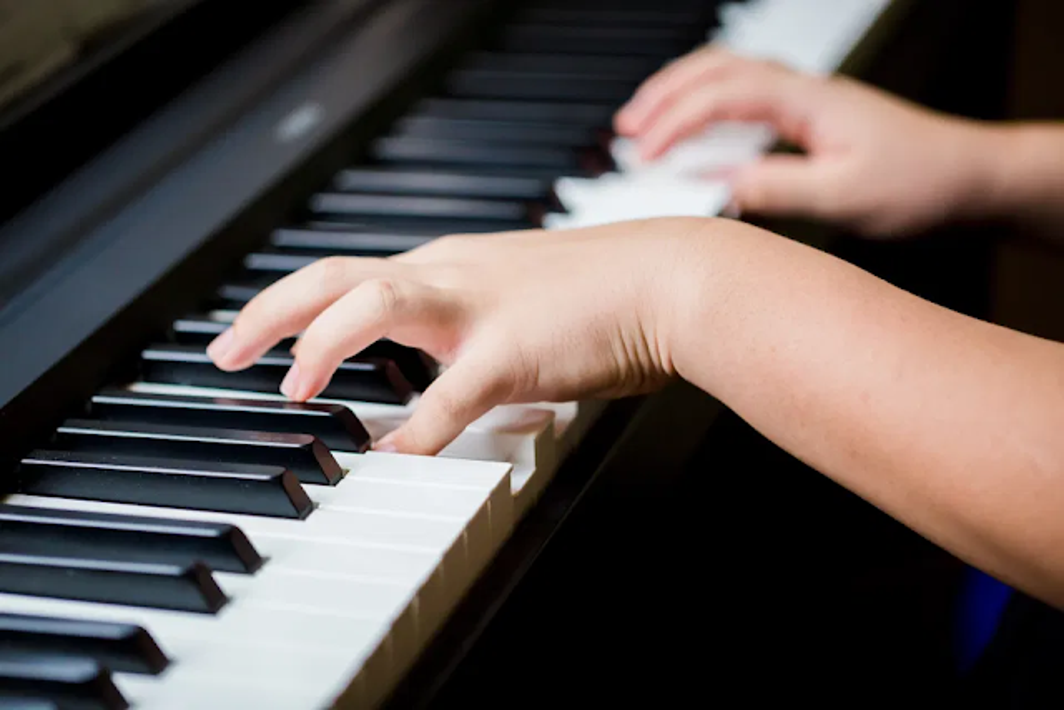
[request] What is the distance between the camera and the black piano key at <165, 483>? Tell me briefly.
[reply] Approximately 21.3 inches.
[request] From this photo, how wide is the black piano key at <165, 483>? Tell me briefly.
[reply] Probably around 0.5 inches.
